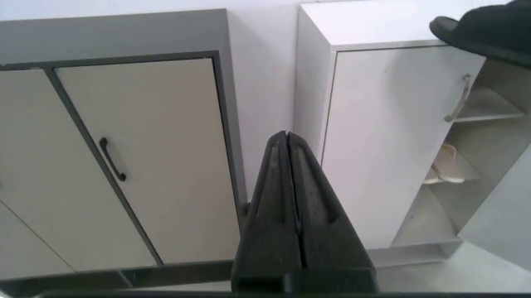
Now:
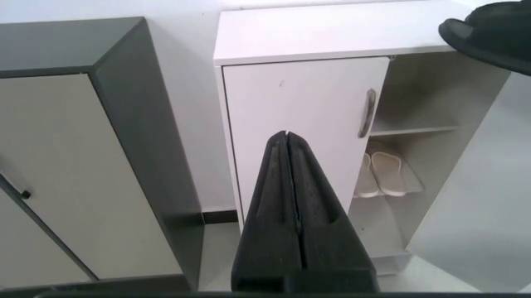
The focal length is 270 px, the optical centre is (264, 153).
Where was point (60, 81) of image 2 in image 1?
[186, 65]
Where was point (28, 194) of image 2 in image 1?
[124, 177]
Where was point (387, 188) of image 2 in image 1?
[446, 175]
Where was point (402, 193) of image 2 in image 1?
[462, 179]
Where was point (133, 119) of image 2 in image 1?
[229, 105]
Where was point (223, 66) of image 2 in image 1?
[338, 52]
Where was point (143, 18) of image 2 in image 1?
[225, 10]
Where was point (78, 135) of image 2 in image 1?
[186, 118]
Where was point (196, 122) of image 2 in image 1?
[257, 113]
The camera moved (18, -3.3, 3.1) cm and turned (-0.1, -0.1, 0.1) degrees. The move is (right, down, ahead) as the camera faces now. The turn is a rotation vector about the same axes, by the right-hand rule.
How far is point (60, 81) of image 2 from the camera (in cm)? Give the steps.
Same point in image 1: (186, 65)
Lens distortion: small
With the camera's turn undone = (186, 65) rotated by (0.1, 0.1, -0.1) degrees = (186, 65)
Shift in x = 186 - 60 = 126 px
Pixels from centre = 186 - 264 = -78 px
Depth = (focal length * move right - pixels from centre * move ahead) / shift = (270 * 18 - (-78) * 3.1) / 126 = (4860 - (-241.8)) / 126 = 5101.8 / 126 = 40.5 cm
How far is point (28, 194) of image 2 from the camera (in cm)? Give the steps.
Same point in image 1: (124, 177)
Lens distortion: small
With the camera's turn undone = (124, 177) rotated by (0.1, 0.1, -0.1) degrees = (125, 177)
Shift in x = 125 - 28 = 97 px
Pixels from centre = 125 - 264 = -139 px
Depth = (focal length * move right - pixels from centre * move ahead) / shift = (270 * 18 - (-139) * 3.1) / 97 = (4860 - (-430.9)) / 97 = 5290.9 / 97 = 54.5 cm
